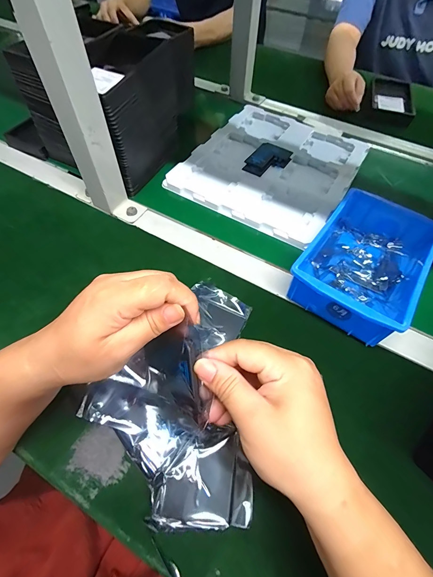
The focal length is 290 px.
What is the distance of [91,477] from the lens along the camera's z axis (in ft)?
0.88

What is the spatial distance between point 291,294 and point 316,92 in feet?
2.22

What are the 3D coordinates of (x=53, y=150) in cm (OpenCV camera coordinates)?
(-29.4, -24.9, 52.0)

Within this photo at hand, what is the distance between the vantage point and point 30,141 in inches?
20.73

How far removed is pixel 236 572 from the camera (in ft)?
0.77

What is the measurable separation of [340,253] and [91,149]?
1.193 feet

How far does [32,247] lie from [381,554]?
48.6 cm

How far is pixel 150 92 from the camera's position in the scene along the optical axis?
42.0cm

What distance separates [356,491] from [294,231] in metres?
0.35

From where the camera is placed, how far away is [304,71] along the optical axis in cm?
78.0

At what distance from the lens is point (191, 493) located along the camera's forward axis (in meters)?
0.26

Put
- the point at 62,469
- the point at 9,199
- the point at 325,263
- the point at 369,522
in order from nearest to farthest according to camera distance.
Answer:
the point at 369,522
the point at 62,469
the point at 325,263
the point at 9,199

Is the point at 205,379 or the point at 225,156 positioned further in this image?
the point at 225,156

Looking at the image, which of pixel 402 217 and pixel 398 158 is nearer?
pixel 402 217

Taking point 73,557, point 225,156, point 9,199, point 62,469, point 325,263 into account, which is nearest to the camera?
point 73,557

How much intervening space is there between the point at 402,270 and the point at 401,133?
0.41m

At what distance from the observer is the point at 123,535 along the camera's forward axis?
0.24 meters

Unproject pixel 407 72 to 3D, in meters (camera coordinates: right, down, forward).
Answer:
(0.567, -0.639, 0.852)

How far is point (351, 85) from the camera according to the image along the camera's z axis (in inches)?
24.53

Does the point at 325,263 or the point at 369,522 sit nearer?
the point at 369,522

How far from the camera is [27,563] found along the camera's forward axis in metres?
0.21

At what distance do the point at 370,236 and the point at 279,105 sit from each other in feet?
1.43

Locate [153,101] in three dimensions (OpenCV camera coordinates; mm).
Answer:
(-95, -282, 434)
